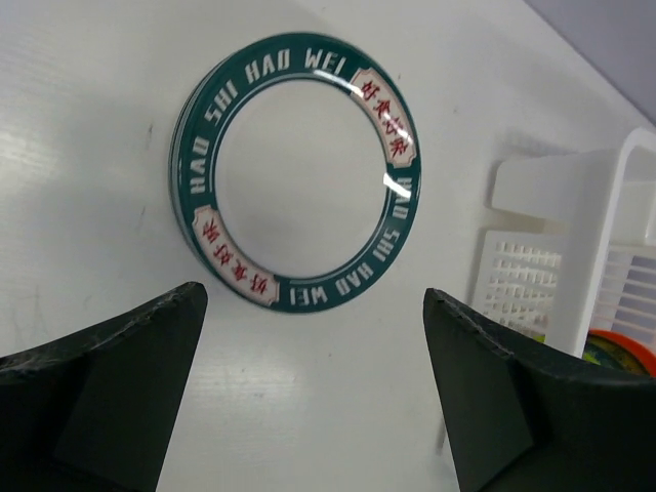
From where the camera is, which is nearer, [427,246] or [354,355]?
[354,355]

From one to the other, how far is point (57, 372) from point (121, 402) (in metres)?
0.025

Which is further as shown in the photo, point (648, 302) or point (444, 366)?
point (648, 302)

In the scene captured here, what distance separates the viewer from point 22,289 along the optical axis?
0.248 meters

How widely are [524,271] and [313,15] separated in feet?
1.074

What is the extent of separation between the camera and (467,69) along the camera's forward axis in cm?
41.1

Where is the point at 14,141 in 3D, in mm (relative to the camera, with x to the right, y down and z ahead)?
(-183, -63, 233)

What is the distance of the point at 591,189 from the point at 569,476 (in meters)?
0.354

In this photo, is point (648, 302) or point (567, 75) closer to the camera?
point (567, 75)

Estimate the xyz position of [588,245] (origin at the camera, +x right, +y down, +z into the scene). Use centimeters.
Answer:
(22.4, -0.4, 34.3)

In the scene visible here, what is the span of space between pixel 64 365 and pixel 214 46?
265 mm

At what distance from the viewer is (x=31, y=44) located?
22.9cm

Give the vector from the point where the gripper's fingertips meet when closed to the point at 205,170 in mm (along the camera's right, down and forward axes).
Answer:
(-72, -67, 107)

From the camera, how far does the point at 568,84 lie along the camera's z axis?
1.652 feet

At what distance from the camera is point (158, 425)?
0.112 m

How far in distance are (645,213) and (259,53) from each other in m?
0.476

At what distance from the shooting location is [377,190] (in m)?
0.344

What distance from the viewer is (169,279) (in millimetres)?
294

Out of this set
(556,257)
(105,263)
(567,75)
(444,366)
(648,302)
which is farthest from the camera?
(648,302)

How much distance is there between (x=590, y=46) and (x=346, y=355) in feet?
1.586

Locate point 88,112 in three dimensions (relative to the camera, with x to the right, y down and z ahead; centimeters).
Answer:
(-14.9, -8.6, 24.9)

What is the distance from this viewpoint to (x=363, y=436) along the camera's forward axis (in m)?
0.432

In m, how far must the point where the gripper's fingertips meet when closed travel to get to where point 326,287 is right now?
0.172

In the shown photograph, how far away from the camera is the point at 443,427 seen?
50.5 cm

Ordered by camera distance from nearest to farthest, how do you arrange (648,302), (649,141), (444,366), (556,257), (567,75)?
1. (444,366)
2. (649,141)
3. (556,257)
4. (567,75)
5. (648,302)

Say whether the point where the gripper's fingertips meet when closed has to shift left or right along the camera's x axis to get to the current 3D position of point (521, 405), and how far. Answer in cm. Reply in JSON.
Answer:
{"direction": "right", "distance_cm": 4.1}

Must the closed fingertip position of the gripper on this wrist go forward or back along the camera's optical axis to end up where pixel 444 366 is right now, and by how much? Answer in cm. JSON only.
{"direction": "back", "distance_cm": 2.8}
